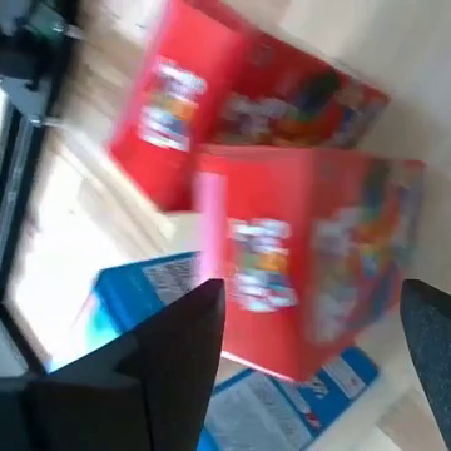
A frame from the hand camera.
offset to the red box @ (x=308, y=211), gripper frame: left: 0.1 in, up: 0.8 in, forward: 0.5 in
